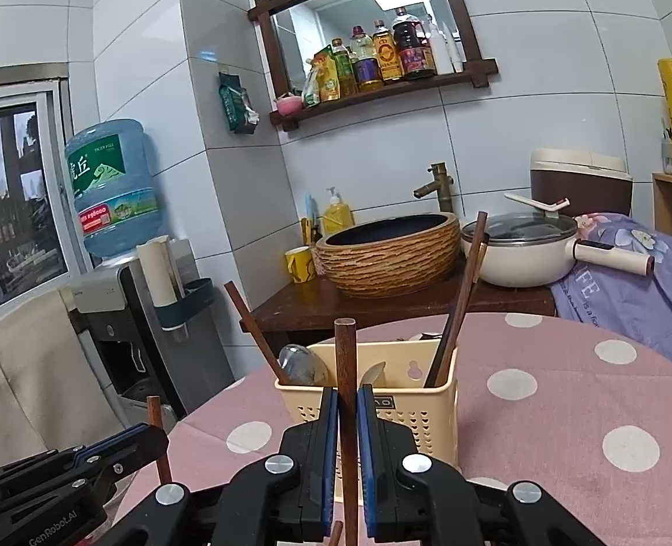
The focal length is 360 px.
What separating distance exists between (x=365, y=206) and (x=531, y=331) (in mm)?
785

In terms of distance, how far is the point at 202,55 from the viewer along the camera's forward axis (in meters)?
0.88

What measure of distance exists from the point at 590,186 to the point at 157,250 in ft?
3.55

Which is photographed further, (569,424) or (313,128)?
(313,128)

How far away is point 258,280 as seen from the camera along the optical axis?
41.91 inches

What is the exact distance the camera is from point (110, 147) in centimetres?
78.8

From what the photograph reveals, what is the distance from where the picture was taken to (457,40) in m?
0.90

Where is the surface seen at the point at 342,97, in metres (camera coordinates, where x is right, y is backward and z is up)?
(0.017, -1.018, 0.550)

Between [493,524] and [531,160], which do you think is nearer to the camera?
[493,524]

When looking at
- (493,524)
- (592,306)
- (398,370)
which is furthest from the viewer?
(592,306)

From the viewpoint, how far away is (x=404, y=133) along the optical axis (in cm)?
108.0

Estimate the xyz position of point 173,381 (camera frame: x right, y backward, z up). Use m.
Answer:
(-0.461, -0.896, -0.297)

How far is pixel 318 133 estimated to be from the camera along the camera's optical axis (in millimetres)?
1183

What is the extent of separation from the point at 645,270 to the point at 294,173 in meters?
1.12

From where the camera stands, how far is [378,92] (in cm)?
98.1

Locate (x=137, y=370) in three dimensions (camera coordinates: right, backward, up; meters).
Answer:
(-0.649, -0.994, -0.302)

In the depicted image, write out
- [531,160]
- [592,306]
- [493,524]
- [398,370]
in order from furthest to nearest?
[531,160] → [592,306] → [398,370] → [493,524]

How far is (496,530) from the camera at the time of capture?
57 millimetres

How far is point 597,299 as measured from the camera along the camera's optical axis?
0.57 meters

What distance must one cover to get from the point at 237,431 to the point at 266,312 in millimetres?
518

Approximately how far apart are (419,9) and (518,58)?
0.36 meters

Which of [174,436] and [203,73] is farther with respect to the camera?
[203,73]

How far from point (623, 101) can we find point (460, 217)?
719mm
